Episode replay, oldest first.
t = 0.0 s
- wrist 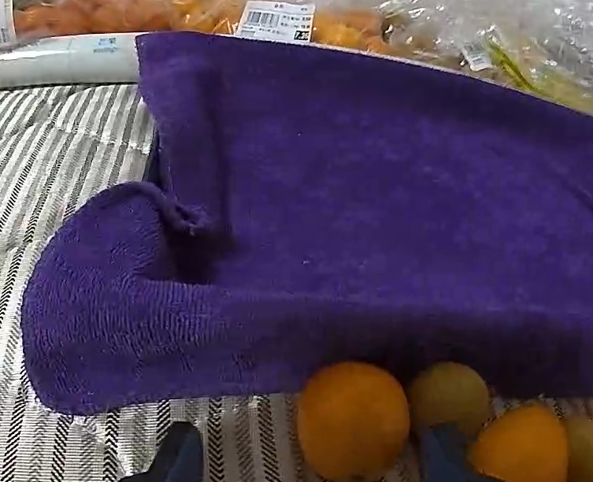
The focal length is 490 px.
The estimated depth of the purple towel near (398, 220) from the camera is 21.6 cm.
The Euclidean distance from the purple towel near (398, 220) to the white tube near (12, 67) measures 26.1 cm.
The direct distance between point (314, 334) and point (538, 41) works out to 35.3 cm.
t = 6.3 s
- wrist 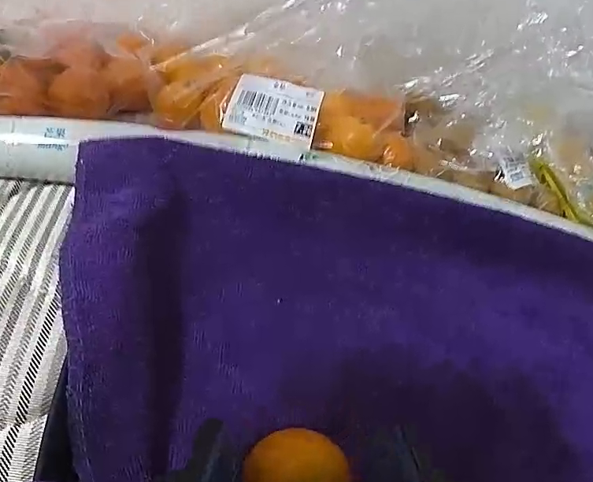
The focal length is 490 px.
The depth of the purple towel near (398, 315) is 20.7 cm.
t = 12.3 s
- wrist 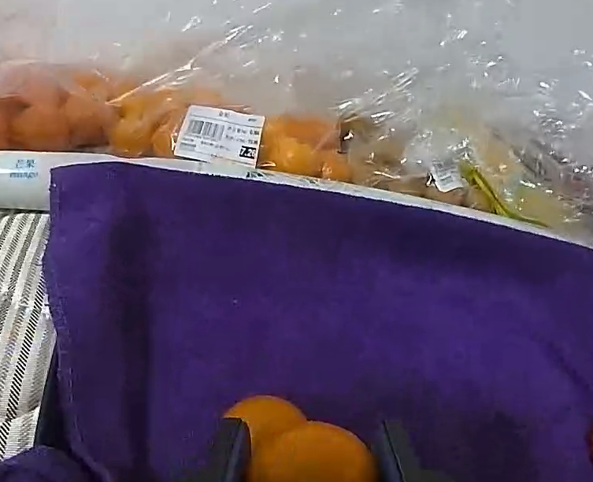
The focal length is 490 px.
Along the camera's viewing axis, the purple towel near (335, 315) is 22.8 cm out.
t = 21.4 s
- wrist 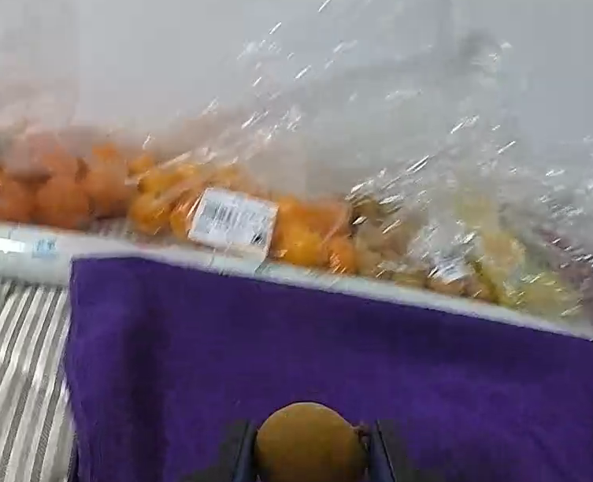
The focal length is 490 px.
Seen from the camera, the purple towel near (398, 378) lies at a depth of 26.7 cm.
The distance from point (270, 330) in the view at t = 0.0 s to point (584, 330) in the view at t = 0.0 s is 10.5 cm.
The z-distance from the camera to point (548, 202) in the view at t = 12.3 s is 31.8 cm.
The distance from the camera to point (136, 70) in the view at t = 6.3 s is 29.1 cm.
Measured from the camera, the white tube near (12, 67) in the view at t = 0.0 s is 26.5 cm away.
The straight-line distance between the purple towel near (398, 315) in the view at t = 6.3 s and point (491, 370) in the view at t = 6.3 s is 4.8 cm.
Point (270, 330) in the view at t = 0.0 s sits 12.5 cm from the camera.
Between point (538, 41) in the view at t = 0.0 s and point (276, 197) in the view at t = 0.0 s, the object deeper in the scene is point (538, 41) in the view at t = 0.0 s.
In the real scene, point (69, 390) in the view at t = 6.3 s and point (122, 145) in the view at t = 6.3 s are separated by 11.2 cm, point to point.
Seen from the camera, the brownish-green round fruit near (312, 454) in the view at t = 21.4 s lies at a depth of 9.9 cm.
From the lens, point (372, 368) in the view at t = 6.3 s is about 18.2 cm away.
